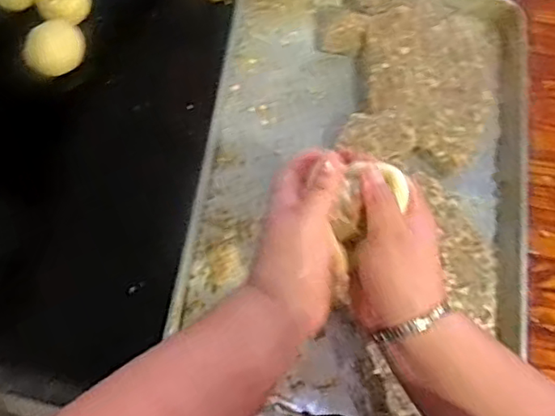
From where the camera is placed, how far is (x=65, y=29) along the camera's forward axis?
0.764 m

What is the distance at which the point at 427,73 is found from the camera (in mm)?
812

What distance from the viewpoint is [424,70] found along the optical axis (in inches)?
32.00

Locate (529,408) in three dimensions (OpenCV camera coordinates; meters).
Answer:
(0.161, 0.125, 0.440)

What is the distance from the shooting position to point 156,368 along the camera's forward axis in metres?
0.381

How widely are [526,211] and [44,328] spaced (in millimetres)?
656

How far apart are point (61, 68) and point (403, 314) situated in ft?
1.800

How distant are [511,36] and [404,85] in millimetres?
209

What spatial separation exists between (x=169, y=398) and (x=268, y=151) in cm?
46.6

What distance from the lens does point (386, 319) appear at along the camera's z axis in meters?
0.469

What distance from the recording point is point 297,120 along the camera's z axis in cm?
81.9

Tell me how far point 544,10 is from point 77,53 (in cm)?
68.0

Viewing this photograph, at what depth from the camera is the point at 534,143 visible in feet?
2.735

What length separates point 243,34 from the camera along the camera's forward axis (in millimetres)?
819

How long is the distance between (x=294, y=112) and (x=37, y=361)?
19.18 inches

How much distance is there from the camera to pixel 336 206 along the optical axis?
1.582 ft

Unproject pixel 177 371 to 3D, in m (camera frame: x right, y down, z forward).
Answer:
(-0.064, 0.099, 0.390)

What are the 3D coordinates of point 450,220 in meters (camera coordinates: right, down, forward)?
(0.204, 0.009, 0.764)
